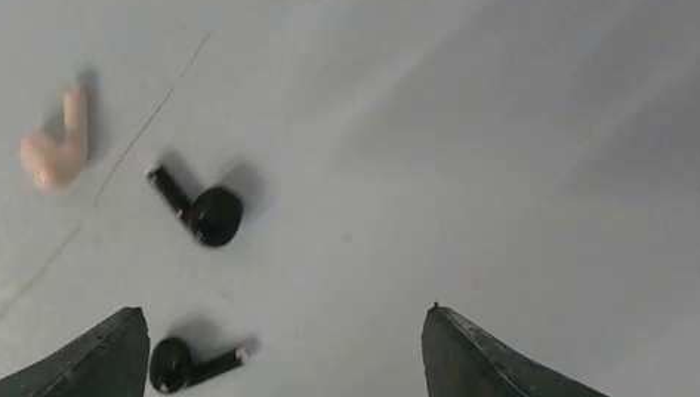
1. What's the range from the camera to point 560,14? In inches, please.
6.8 inches
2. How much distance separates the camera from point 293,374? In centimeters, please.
20.6 centimeters
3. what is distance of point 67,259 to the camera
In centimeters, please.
19.6 centimeters
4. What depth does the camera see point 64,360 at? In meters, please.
0.100 meters
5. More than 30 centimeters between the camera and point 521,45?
No
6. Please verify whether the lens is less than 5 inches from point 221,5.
No
